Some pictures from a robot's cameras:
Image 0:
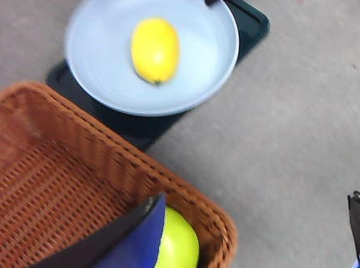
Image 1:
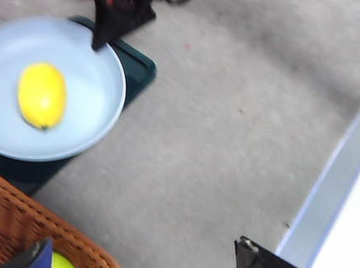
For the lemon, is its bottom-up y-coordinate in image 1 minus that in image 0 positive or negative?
negative
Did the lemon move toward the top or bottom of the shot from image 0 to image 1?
bottom
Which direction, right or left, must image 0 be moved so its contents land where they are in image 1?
left
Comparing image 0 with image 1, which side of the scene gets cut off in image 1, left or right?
left
